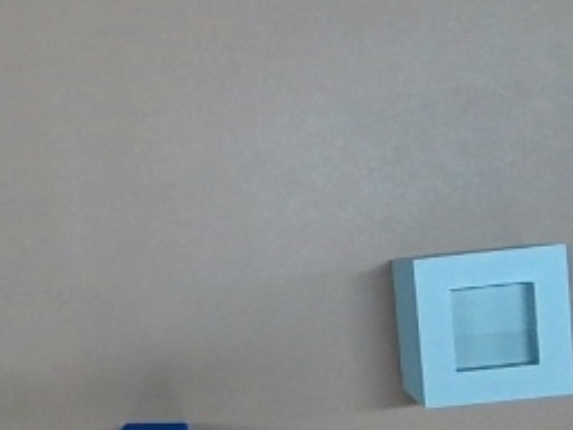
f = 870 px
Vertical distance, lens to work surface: 59.5 centimeters.
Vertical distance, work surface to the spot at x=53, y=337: 0.0 centimeters.
